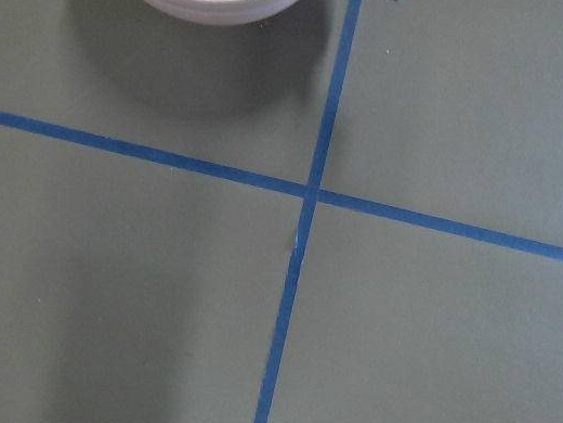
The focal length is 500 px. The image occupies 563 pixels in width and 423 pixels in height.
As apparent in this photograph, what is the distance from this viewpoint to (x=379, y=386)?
37.6cm

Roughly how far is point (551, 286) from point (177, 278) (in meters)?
0.291

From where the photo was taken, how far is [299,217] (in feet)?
1.261

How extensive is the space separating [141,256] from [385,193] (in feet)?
0.634

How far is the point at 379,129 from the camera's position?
39.8 cm

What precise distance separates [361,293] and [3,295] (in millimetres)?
264

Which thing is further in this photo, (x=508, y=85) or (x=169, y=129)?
(x=508, y=85)

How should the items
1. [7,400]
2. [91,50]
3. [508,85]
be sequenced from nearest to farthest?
[7,400] < [91,50] < [508,85]

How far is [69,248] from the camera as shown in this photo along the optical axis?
36.5 cm

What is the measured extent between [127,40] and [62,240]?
0.160 m

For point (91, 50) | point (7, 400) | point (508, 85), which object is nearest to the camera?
point (7, 400)

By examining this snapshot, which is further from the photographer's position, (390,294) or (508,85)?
(508,85)

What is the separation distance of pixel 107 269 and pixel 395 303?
0.219 meters

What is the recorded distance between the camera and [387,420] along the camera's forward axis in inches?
14.73

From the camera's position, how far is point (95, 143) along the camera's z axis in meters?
0.376

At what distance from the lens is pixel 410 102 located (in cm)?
40.3

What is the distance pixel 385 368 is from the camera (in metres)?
0.378

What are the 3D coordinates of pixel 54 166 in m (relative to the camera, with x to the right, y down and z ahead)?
(-0.170, -0.034, 0.371)

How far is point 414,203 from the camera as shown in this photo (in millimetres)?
394

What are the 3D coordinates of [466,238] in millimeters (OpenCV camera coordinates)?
(144, 21, 395)

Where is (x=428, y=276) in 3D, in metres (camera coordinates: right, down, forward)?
(0.113, 0.050, 0.389)

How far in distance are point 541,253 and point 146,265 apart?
307 millimetres
